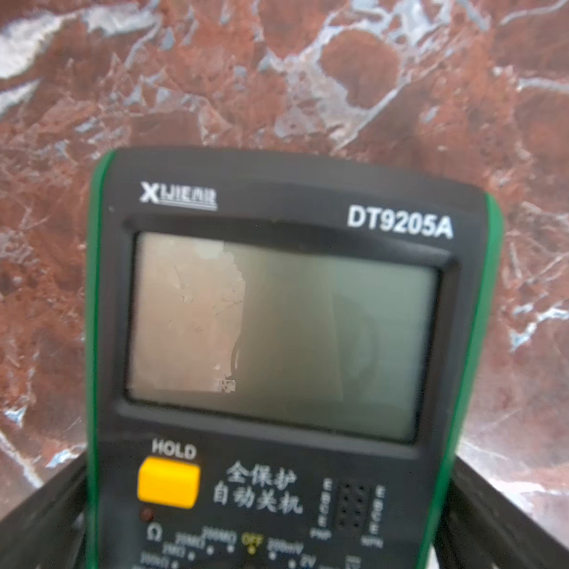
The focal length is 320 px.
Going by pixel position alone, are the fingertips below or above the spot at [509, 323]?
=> below
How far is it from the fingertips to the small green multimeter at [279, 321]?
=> about 52 millimetres
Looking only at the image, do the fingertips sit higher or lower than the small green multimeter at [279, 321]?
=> lower
